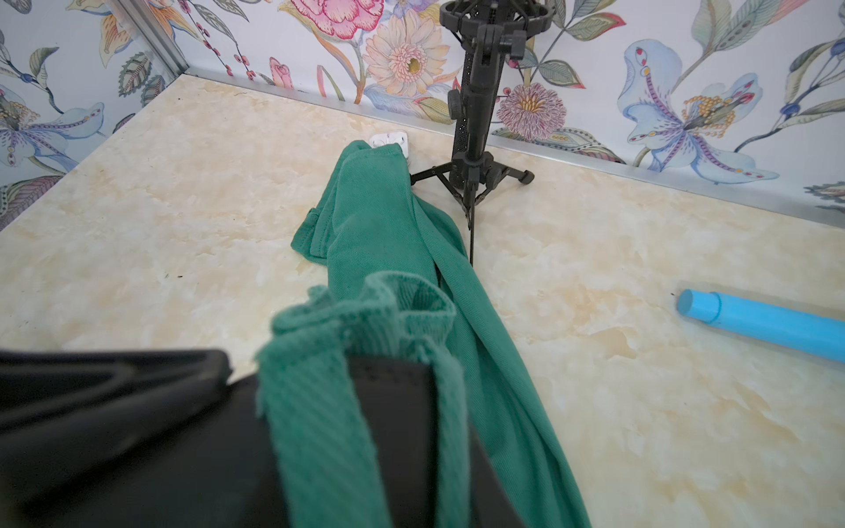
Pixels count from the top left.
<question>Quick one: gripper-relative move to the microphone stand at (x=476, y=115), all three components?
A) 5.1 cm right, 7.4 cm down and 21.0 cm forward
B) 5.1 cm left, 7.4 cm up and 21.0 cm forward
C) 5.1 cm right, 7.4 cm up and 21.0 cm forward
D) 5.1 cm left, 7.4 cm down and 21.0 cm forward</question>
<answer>C</answer>
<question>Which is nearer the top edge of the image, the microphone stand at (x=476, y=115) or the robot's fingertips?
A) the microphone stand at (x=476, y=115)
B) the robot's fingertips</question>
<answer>A</answer>
